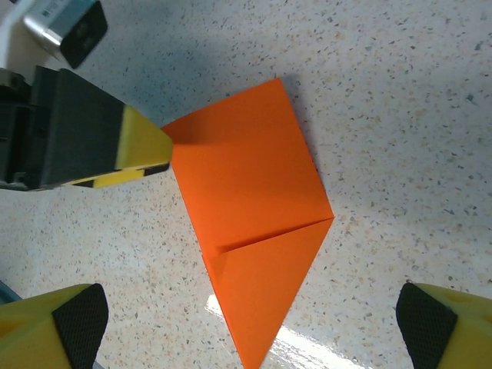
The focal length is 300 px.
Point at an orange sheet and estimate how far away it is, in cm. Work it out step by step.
Location: (251, 188)
Opposite edges: (216, 103), (292, 301)
Apparent span = √((292 − 216)² + (301 − 103)²) = 212 px
Physical span ≈ 15.3 cm
Depth = focal length × physical span / apparent span = 300 × 15.3 / 212 = 21.7 cm
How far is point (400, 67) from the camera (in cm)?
19.6
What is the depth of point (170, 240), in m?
0.27
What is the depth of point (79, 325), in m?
0.08
